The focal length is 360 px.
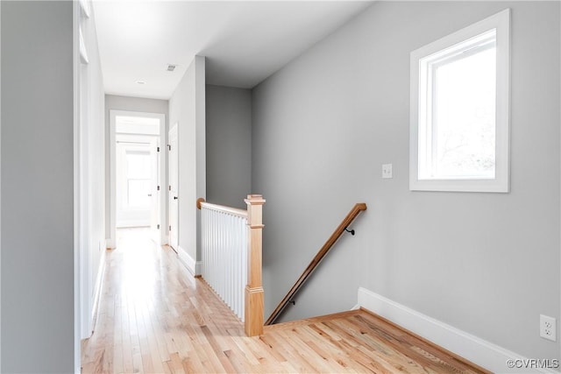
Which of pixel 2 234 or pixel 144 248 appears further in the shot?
pixel 144 248

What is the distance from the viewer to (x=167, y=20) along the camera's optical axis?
129 inches

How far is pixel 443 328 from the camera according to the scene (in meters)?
2.32

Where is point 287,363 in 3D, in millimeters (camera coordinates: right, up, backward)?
(44, -1033, -2105)

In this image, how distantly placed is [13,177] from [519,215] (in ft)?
7.59

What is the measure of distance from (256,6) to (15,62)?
2215 millimetres

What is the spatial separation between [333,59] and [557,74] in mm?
2120

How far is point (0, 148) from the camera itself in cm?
125

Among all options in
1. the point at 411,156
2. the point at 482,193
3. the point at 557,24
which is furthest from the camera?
the point at 411,156

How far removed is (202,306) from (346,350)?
1380 mm

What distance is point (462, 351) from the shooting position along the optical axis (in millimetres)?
2189

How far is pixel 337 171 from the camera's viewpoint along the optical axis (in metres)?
3.48

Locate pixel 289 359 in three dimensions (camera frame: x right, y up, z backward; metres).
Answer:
(0.05, -1.03, -2.15)

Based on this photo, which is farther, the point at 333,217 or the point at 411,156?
the point at 333,217

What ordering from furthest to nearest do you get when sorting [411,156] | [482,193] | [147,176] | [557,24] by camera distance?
[147,176]
[411,156]
[482,193]
[557,24]

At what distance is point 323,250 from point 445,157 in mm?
1400

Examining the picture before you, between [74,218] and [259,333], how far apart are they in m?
1.54

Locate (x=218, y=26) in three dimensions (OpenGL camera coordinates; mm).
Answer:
(-593, 1540, -3449)

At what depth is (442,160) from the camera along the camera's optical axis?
2488mm

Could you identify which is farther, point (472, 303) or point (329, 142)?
point (329, 142)

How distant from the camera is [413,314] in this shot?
256cm

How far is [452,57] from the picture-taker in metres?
2.36

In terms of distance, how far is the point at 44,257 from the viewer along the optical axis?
131cm
